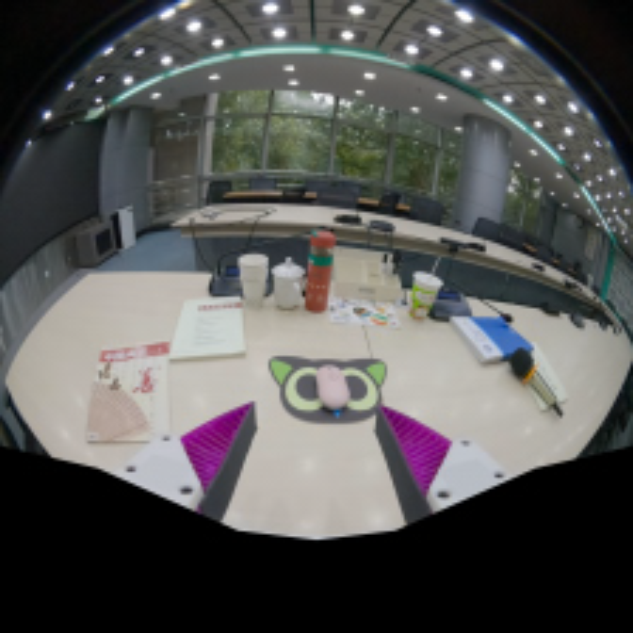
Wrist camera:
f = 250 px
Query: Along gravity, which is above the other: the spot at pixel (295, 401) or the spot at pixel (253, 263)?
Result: the spot at pixel (253, 263)
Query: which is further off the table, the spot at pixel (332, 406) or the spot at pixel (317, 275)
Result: the spot at pixel (317, 275)
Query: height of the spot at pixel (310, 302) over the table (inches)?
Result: 1.0 in
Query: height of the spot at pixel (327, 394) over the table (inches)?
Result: 1.2 in
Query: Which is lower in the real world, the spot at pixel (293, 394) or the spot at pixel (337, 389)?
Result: the spot at pixel (293, 394)
